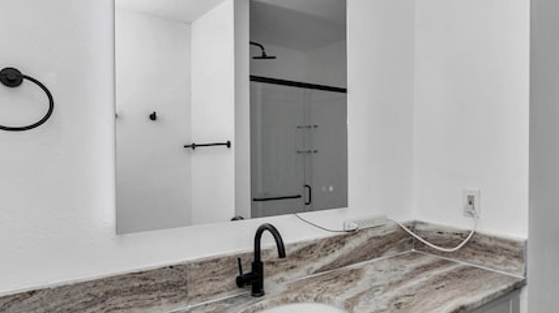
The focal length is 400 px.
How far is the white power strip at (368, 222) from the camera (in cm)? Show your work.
Edges: (343, 227), (389, 219)
Actual size ≈ 20.7 cm
Apparent size = √((389 − 343)² + (227 − 219)²) = 47 px
Distance from the camera = focal length × actual size ÷ apparent size = 400 × 20.7 ÷ 47 = 176.2 cm
